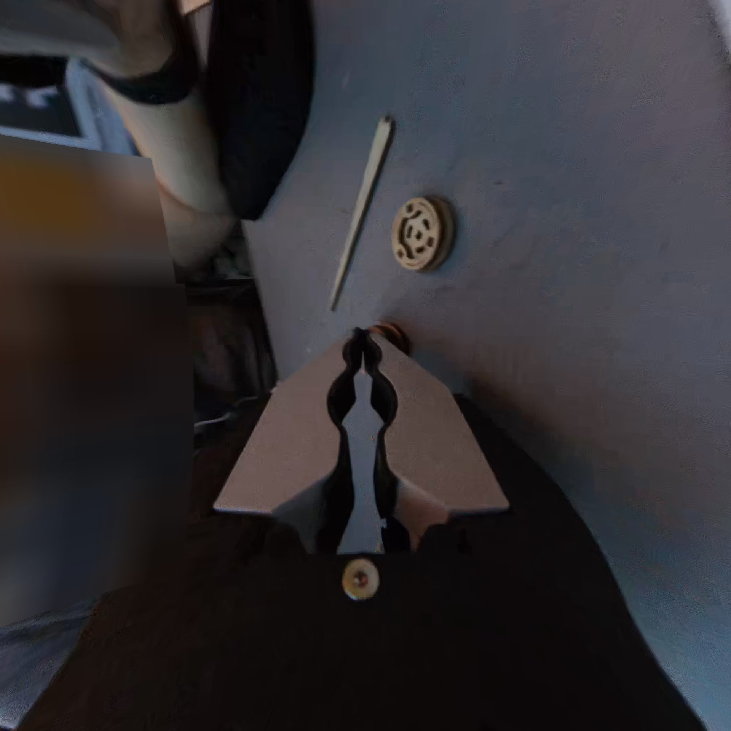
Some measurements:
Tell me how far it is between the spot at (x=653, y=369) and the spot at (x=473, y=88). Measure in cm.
about 10.2 cm

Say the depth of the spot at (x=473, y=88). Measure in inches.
about 4.0 in

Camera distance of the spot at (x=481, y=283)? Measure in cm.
about 11.2 cm

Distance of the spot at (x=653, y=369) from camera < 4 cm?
nope

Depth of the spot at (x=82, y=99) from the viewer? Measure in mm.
about 528 mm

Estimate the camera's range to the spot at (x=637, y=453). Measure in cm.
about 8.2 cm

